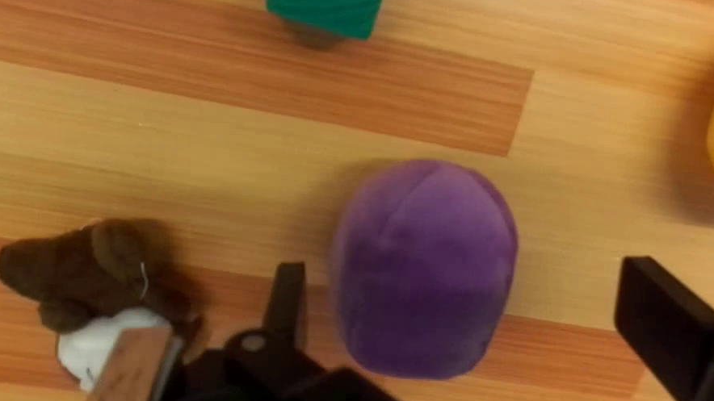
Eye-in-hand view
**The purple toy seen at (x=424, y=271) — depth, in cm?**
It's roughly 17.2 centimetres from the lens.

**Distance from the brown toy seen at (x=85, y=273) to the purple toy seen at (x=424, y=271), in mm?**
Around 109 millimetres, point to point.

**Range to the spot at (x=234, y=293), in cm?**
22.5 centimetres or so.

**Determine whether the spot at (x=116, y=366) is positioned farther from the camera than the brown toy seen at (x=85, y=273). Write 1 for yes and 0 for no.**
0

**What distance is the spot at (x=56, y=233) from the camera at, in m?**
0.212 metres or so.

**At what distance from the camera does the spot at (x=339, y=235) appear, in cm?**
18.8 centimetres, roughly.

